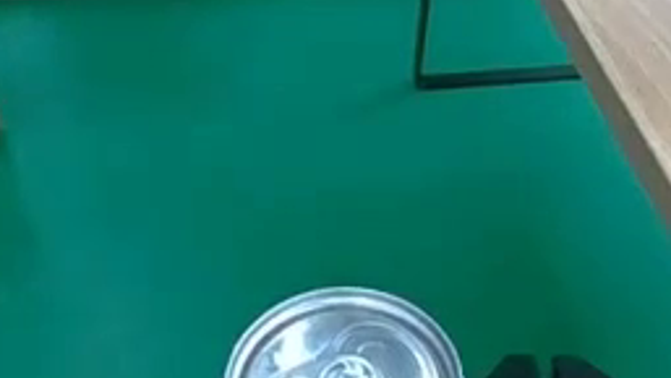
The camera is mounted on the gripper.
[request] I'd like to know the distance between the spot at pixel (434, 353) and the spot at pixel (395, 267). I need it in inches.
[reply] 6.9 inches.
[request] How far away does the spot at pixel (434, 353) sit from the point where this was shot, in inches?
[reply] 7.8 inches.
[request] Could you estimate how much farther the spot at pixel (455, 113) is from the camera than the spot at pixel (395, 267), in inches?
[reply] 3.0 inches.
